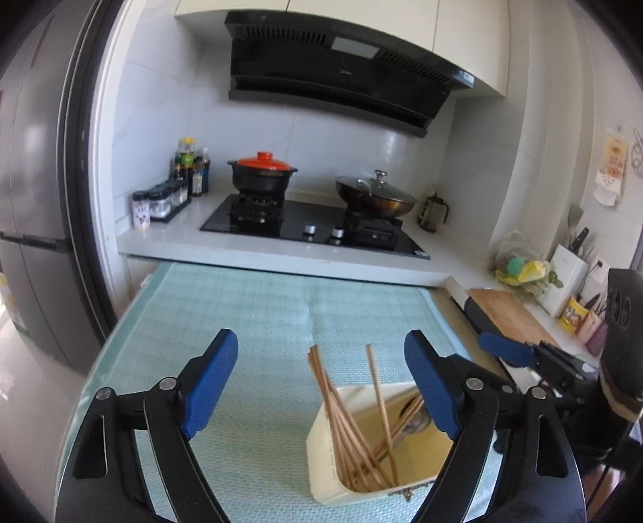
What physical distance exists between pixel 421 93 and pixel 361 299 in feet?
2.834

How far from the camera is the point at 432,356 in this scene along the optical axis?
0.096 metres

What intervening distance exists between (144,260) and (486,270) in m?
1.193

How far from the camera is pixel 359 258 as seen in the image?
0.697 meters

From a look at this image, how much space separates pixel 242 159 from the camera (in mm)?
765

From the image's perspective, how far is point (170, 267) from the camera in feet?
1.862

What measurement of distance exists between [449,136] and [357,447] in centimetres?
133.8

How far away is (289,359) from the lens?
16.50 inches

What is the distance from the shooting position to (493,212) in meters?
0.770

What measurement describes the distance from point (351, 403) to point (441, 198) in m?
1.144

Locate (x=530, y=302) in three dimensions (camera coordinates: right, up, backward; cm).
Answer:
(77.8, -13.3, -66.2)

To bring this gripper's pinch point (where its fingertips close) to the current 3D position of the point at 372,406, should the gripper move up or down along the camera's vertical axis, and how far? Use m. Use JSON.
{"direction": "down", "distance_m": 0.138}

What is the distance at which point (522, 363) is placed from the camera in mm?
141

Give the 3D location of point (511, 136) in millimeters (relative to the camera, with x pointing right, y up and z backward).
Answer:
(730, 491, -636)

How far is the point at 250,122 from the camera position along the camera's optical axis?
36.51 inches

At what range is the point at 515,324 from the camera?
48.8 cm

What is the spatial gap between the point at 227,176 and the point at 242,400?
983 mm

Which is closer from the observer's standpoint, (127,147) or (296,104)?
(127,147)

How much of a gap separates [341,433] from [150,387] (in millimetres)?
298

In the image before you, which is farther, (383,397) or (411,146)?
(411,146)

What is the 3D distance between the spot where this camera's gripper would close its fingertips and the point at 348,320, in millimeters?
428

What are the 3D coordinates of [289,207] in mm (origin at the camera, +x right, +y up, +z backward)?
(-120, 235, -973)

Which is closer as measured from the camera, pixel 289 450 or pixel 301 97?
pixel 289 450

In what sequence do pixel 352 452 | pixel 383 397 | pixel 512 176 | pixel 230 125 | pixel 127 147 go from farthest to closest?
pixel 230 125 > pixel 512 176 > pixel 127 147 > pixel 383 397 > pixel 352 452

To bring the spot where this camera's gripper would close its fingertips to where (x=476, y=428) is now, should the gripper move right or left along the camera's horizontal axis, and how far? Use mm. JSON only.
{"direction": "right", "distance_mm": 51}

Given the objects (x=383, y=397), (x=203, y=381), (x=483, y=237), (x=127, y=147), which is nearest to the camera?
(x=203, y=381)

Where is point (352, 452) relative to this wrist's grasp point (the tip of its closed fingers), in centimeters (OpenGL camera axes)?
(3.6, -17.0, -8.6)
